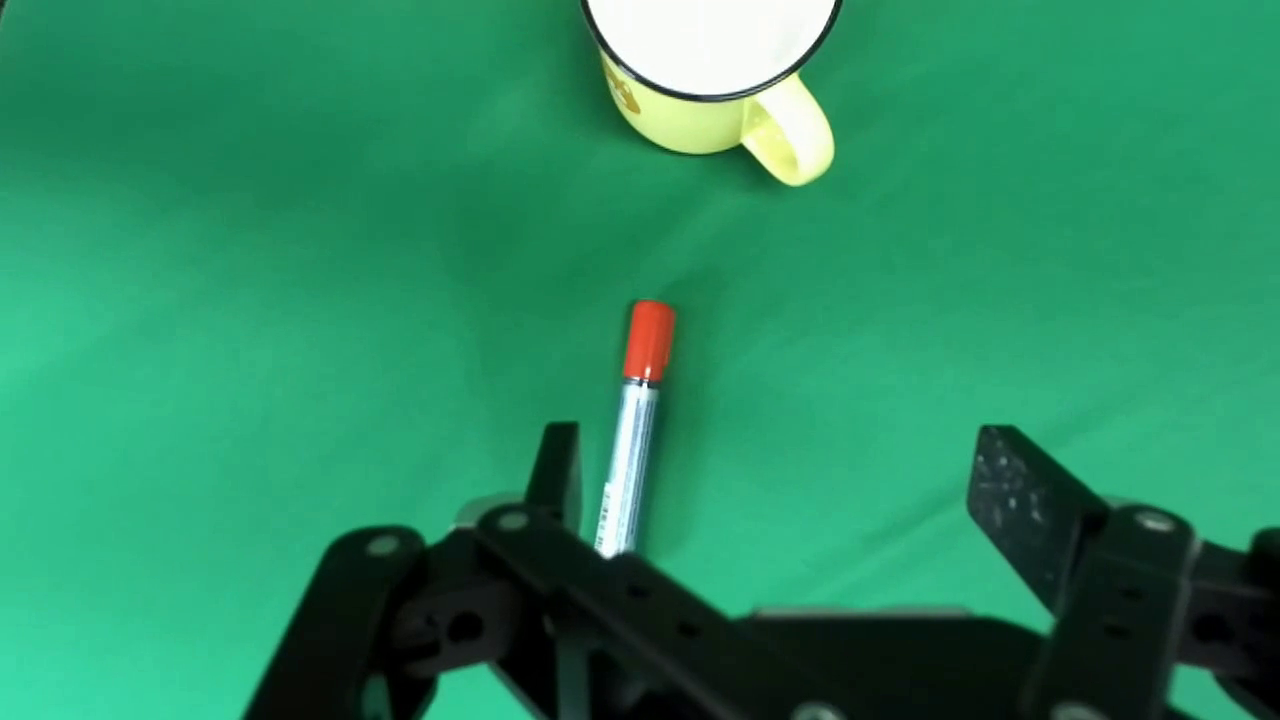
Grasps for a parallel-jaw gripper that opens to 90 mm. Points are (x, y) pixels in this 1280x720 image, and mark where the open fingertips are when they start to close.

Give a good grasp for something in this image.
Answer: [[595, 408], [678, 421]]

